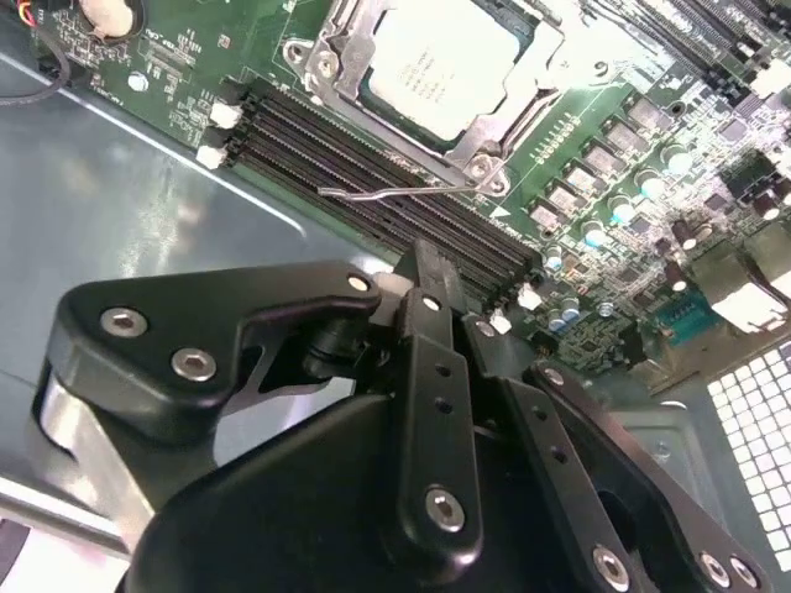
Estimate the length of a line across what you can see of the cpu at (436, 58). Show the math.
True size ≈ 4.9 cm
Edge pixels: (383, 21), (499, 102)
Size in pixels = √((499 − 383)² + (102 − 21)²) = 141 px
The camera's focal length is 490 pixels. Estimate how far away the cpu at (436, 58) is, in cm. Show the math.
Distance = focal length × true size ÷ size in pixels = 490 × 4.9 ÷ 141 = 17.0 cm
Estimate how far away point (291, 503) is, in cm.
6.4
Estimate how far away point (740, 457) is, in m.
0.181
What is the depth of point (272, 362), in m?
0.106
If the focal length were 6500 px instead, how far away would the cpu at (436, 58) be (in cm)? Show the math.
Distance = focal length × true size ÷ size in pixels = 6500 × 4.9 ÷ 141 = 225.9 cm
